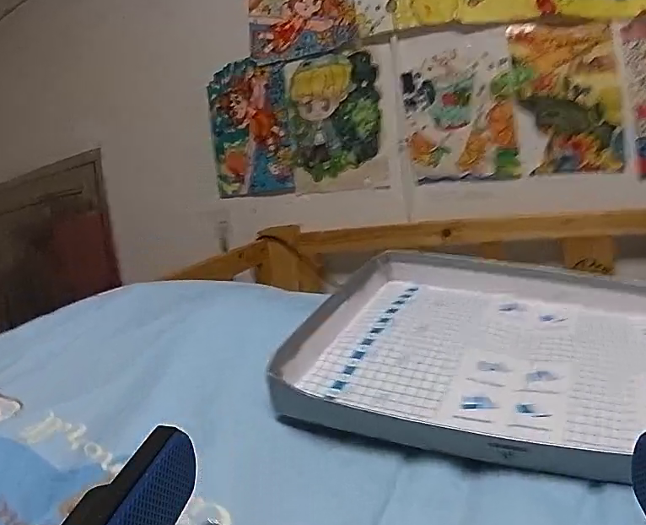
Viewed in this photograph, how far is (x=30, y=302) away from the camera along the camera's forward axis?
196.3cm

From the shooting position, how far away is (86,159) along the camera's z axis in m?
1.658

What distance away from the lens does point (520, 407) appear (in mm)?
365

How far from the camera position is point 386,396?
39.9 centimetres

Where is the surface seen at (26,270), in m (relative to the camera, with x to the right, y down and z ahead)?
(-1.255, 0.021, 1.928)

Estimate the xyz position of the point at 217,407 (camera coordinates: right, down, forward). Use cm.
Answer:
(-9.0, 11.7, 41.2)

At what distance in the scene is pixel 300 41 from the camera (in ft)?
4.231

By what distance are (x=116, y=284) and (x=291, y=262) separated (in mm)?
764

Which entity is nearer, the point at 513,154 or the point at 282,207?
the point at 513,154

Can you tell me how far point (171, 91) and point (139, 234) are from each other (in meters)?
0.464

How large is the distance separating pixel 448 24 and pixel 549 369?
3.294 ft

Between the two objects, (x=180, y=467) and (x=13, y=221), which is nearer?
(x=180, y=467)

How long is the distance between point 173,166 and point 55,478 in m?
1.304

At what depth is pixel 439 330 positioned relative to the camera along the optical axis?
0.473 m

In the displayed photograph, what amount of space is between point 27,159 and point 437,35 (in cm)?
158.8

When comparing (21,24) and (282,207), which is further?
(21,24)

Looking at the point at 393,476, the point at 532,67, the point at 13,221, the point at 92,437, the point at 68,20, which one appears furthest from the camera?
the point at 13,221

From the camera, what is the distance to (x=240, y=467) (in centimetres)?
35.7

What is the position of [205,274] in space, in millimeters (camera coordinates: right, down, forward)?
(-250, 24, 1082)

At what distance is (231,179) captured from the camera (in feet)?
4.759

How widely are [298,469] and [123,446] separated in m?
0.141

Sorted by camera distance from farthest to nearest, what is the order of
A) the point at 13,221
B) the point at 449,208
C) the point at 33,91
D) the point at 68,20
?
the point at 13,221
the point at 33,91
the point at 68,20
the point at 449,208

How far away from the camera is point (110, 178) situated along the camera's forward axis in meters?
1.631
